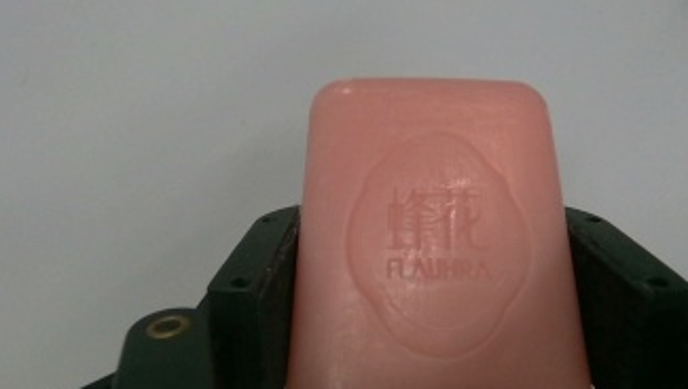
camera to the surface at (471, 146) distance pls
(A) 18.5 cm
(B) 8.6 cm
B
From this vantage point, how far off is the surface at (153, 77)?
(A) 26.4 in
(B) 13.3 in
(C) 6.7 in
C
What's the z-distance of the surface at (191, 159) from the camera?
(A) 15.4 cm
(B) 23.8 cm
A
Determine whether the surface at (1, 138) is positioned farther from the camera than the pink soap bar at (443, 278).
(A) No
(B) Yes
B
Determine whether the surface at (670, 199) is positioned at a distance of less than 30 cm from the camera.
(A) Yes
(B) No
A
